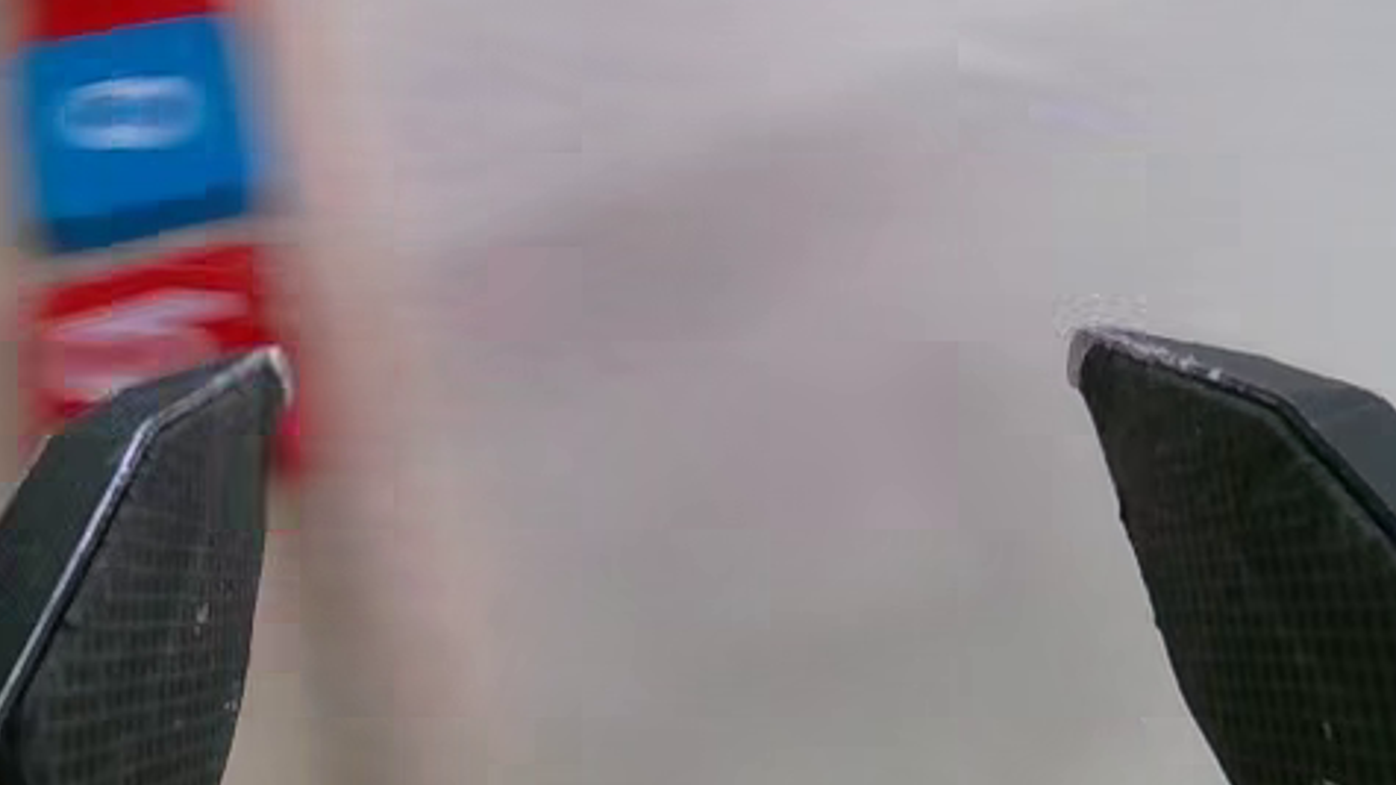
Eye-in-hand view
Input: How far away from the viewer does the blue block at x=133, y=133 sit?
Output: about 16.4 cm
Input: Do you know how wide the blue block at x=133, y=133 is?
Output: about 3.1 cm
